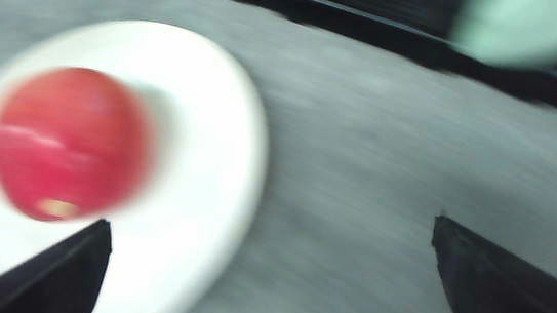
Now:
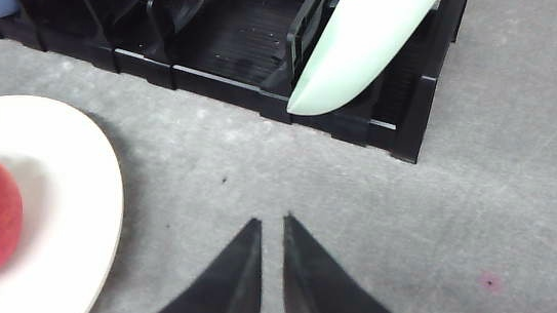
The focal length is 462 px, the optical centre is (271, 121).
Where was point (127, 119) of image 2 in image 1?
[259, 57]
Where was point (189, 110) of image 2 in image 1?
[328, 51]
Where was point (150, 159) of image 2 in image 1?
[282, 103]
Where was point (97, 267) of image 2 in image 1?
[232, 212]
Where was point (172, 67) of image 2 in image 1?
[314, 0]
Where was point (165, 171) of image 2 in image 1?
[300, 117]
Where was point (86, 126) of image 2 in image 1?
[220, 60]
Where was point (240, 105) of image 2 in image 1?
[389, 48]
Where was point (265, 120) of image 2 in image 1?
[417, 70]
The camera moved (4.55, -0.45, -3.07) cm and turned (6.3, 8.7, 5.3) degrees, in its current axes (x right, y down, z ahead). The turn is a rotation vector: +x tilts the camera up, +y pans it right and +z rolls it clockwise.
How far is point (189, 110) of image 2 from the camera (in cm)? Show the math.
Same point in image 1: (328, 51)
Lens distortion: small
Corrected for the turn = (328, 51) rotated by (-6.3, -8.7, -5.3) degrees = (253, 101)
Disparity in x = 253 - 189 = 64 px
Pixels from centre = 253 - 271 = -18 px
Depth = (focal length * move right - pixels from centre * move ahead) / disparity = (462 * 4.55 - (-18) * (-3.07)) / 64 = (2102.1 - 55.26) / 64 = 2046.84 / 64 = 32.0 cm
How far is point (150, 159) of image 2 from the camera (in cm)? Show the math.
Same point in image 1: (282, 103)
Lens distortion: small
Corrected for the turn = (282, 103) rotated by (-6.3, -8.7, -5.3) degrees = (212, 156)
Disparity in x = 212 - 150 = 62 px
Pixels from centre = 212 - 271 = -59 px
Depth = (focal length * move right - pixels from centre * move ahead) / disparity = (462 * 4.55 - (-59) * (-3.07)) / 62 = (2102.1 - 181.13) / 62 = 1920.97 / 62 = 31.0 cm
